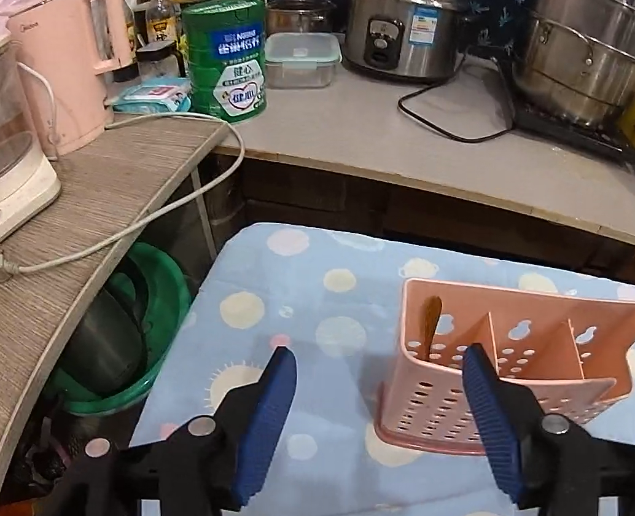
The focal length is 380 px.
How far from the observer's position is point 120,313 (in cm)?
55.5

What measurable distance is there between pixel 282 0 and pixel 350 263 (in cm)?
75.0

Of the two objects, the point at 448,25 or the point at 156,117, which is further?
the point at 448,25

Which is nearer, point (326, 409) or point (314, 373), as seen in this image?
point (326, 409)

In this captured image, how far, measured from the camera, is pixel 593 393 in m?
0.179

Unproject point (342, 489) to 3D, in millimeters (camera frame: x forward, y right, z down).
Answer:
(264, 14, 187)

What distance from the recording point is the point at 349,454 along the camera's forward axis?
28.5 centimetres

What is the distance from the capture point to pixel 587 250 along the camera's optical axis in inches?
24.21

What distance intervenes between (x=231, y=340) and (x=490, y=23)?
971 millimetres

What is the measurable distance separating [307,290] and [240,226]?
1.473 feet

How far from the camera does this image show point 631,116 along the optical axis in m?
0.594

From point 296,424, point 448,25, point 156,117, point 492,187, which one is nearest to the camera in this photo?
point 296,424

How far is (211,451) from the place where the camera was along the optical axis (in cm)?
7.2

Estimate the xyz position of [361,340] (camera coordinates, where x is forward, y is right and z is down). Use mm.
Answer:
(362, 42, 81)

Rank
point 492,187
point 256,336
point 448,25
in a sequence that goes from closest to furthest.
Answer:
point 256,336
point 492,187
point 448,25

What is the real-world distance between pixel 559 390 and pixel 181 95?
0.643 m

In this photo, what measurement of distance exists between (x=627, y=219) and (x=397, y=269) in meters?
0.400

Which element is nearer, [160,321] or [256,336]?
[256,336]

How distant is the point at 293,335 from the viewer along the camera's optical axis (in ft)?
1.204

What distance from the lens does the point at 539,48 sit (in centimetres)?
50.9

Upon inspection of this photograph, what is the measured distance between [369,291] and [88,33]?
540 mm

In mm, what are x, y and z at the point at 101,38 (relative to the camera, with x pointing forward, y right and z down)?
(425, -339, -317)

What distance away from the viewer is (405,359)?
0.193 metres
